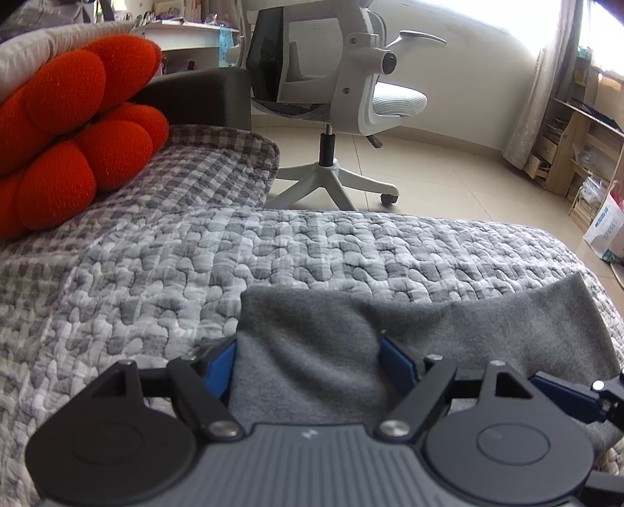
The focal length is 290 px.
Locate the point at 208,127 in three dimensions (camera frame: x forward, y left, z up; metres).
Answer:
(0.498, 0.200, 0.291)

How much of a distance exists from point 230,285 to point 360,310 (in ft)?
0.33

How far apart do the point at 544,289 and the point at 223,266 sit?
10.23 inches

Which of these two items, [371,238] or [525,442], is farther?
[371,238]

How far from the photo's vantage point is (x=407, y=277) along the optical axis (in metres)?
0.23

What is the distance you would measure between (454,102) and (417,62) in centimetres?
40.2

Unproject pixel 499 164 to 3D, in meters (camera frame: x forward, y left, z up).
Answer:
(1.788, -1.463, 0.849)

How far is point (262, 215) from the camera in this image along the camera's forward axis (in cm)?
30.1

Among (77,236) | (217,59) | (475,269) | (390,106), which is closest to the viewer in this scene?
(475,269)

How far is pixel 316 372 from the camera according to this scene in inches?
5.13

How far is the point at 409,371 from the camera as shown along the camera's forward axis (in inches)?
3.97

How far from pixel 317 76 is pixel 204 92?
29.8 centimetres

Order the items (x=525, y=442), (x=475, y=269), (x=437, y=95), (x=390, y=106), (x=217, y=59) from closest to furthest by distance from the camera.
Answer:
(x=525, y=442)
(x=475, y=269)
(x=390, y=106)
(x=217, y=59)
(x=437, y=95)

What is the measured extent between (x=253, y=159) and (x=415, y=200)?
905 millimetres

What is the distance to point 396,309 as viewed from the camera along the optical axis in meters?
0.15

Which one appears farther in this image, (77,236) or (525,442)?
(77,236)

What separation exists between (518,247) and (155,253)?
38.3 centimetres

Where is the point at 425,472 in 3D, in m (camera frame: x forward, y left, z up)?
(0.046, -0.024, -0.041)

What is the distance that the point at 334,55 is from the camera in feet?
1.81

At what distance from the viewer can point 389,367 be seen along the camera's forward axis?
0.405ft

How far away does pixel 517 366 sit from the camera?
0.14 m

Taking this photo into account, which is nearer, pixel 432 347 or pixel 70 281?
pixel 432 347

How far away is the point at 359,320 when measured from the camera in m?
0.16
